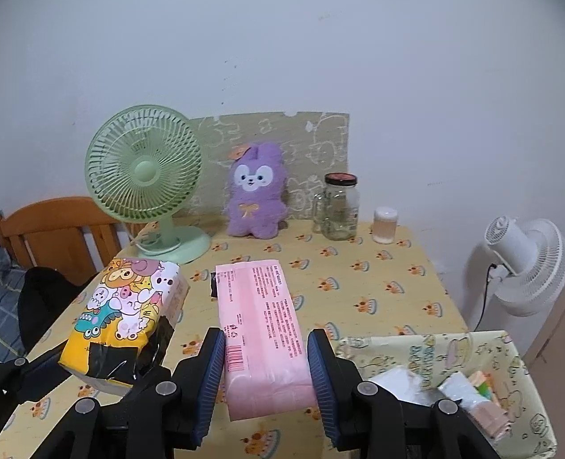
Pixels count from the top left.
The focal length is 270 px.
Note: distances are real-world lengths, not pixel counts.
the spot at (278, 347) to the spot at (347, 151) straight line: 61.5 centimetres
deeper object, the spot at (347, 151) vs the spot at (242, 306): The spot at (347, 151)
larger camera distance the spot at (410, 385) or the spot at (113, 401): The spot at (113, 401)
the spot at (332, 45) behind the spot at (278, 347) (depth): 43.1 centimetres
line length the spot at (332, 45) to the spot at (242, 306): 65.4 centimetres
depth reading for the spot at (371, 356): 22.0 centimetres
